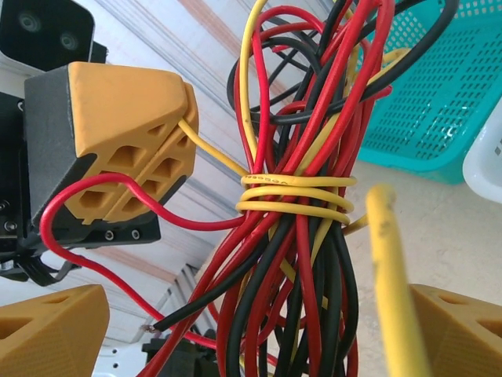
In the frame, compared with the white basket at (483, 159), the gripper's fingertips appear lower.
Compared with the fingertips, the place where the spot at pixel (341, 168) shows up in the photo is higher.
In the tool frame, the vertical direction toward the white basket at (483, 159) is down.
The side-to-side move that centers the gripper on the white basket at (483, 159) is 21.4 cm to the right.
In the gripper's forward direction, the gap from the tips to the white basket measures 19.9 cm.
